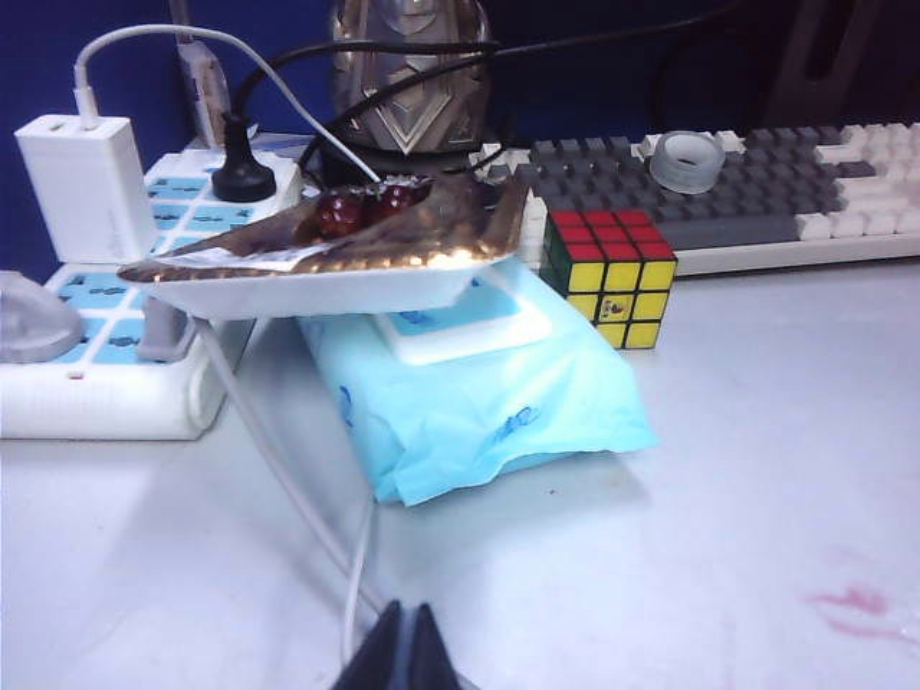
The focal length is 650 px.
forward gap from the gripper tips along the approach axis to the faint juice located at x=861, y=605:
9.8 cm
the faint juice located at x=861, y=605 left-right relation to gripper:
right
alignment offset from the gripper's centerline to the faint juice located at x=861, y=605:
14.8 cm right / 11.6 cm down
